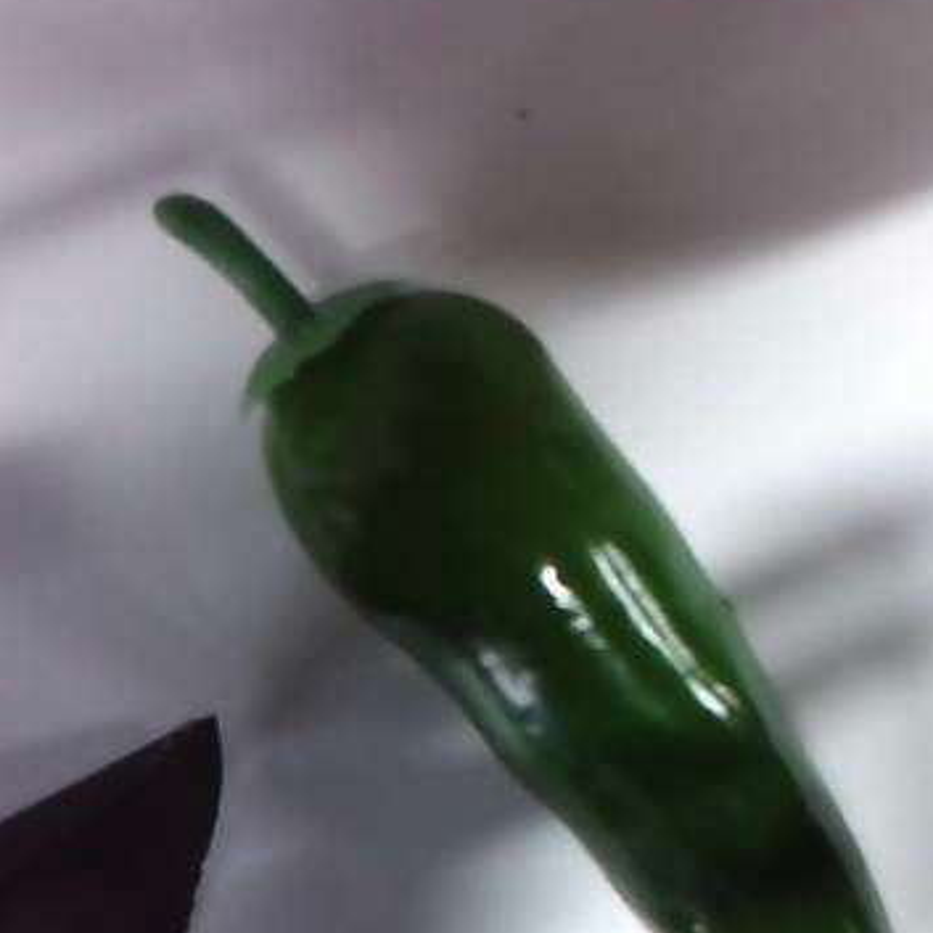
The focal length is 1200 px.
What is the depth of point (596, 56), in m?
0.148
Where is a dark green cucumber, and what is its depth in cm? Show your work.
Position in the image: (556, 646)
Edges: (474, 726), (697, 561)
Size in the image = sqrt((697 - 474)**2 + (726 - 561)**2) = 277 px
Actual size ~ 2.8 cm
Depth = focal length * actual size / size in the image = 1200 * 2.8 / 277 = 12.1 cm
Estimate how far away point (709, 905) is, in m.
0.123
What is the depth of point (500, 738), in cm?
12.2
